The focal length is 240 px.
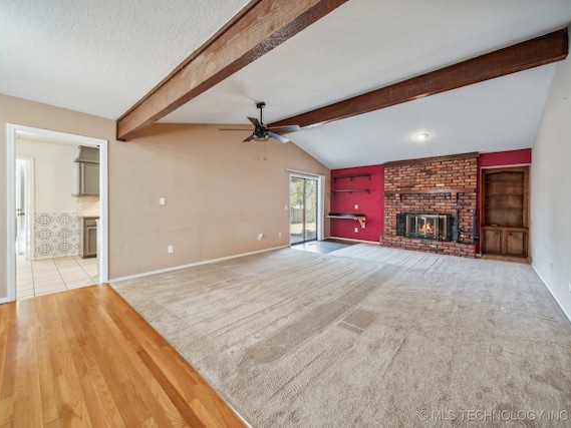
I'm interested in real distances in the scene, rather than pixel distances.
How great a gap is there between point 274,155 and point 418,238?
4.38 m

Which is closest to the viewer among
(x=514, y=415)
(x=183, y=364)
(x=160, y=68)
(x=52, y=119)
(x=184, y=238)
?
(x=514, y=415)

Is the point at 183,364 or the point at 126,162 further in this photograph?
the point at 126,162

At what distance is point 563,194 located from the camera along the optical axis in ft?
9.19

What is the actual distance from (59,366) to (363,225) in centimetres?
726

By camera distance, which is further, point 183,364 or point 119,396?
point 183,364

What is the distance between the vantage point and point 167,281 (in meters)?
3.65

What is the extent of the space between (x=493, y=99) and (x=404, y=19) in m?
2.95

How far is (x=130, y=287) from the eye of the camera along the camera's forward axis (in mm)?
3399

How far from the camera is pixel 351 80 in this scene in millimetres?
3281

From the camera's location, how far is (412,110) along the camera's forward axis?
449 cm

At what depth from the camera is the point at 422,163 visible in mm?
6463

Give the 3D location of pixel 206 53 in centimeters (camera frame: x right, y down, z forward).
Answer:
(-68, -136, 204)

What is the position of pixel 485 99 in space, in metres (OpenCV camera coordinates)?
(3.20, -1.84, 3.99)

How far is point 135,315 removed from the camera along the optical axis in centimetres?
258

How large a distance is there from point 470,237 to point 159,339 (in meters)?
6.53

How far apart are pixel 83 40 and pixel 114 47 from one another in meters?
0.20

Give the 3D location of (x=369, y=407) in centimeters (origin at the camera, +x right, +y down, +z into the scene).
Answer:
(49, 114, 145)

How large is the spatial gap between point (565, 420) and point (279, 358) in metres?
1.68

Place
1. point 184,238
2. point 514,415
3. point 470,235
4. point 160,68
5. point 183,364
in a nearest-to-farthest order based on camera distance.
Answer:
point 514,415 < point 183,364 < point 160,68 < point 184,238 < point 470,235

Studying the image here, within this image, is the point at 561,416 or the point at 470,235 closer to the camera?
the point at 561,416

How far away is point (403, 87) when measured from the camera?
352 cm

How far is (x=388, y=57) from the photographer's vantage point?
2.73 meters
